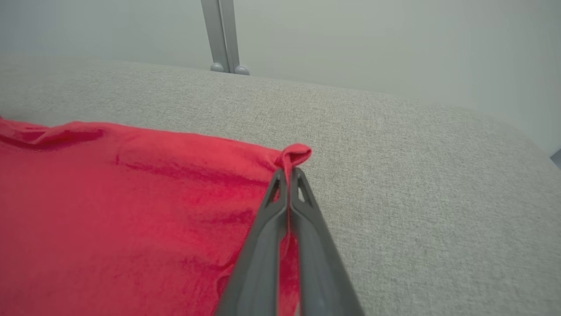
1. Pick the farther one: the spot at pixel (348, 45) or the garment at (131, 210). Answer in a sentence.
That's the spot at pixel (348, 45).
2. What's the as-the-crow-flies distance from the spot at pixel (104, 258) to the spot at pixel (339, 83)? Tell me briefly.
Roughly 57.4 centimeters.
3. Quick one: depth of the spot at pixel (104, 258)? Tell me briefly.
About 11.9 centimeters.
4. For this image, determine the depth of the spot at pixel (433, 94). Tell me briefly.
Estimated at 53.8 centimeters.
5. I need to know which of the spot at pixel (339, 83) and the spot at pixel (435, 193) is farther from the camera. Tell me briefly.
The spot at pixel (339, 83), by depth.
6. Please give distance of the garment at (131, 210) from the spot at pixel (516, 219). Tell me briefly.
Approximately 28.4 centimeters.
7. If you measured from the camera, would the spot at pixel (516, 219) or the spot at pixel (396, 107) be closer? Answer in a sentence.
The spot at pixel (516, 219) is closer.
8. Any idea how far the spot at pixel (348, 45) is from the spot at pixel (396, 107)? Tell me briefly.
30.7 centimeters
